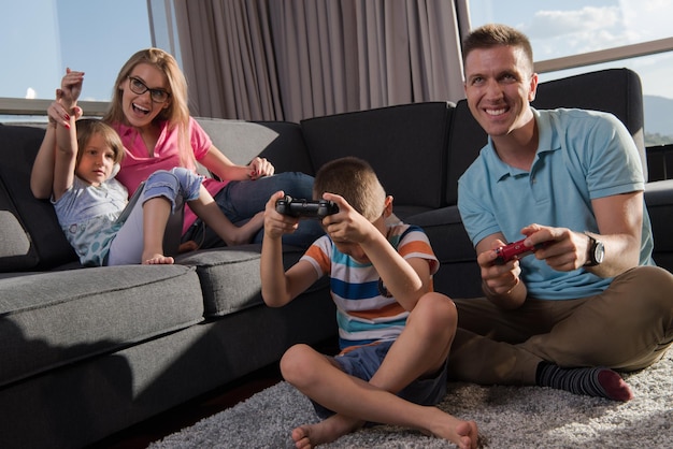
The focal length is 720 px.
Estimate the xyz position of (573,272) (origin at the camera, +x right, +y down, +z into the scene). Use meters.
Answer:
(0.51, 0.10, 1.56)

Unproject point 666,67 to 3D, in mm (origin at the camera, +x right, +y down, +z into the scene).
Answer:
(1578, -754, 3461)

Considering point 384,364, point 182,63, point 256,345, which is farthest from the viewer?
point 182,63

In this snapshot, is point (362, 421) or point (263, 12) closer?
point (362, 421)

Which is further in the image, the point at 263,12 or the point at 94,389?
the point at 263,12

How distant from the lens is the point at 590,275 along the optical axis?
1556 millimetres

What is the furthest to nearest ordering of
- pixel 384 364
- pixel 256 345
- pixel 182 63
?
pixel 182 63, pixel 256 345, pixel 384 364

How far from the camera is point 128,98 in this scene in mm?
2252

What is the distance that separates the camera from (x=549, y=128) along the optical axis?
1573 millimetres

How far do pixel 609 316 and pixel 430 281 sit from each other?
0.36 m

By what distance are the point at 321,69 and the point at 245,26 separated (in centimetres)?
50

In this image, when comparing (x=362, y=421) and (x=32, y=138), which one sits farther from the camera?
(x=32, y=138)

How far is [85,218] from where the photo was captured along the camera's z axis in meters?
2.04

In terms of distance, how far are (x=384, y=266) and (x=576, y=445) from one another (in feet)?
1.44

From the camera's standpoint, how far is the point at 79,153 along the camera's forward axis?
2082 mm

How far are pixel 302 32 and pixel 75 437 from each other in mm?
3113

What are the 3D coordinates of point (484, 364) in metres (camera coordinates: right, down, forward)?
(0.32, 0.31, 1.58)

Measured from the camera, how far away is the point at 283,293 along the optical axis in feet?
4.74

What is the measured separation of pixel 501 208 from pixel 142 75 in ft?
4.11

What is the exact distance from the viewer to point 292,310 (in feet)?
6.65

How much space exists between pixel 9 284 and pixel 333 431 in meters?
0.72

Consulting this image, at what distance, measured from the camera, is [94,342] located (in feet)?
4.72

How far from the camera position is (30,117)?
334cm
